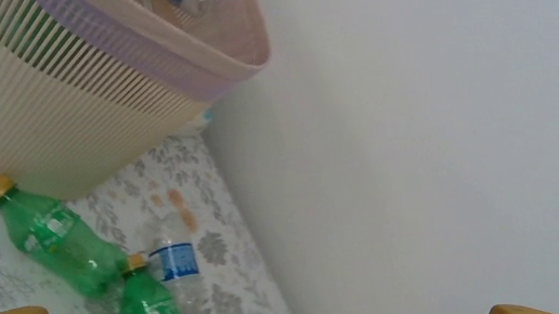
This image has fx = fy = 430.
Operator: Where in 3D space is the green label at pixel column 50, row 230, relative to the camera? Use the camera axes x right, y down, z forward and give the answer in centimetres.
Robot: (-21.6, 5.8, 42.4)
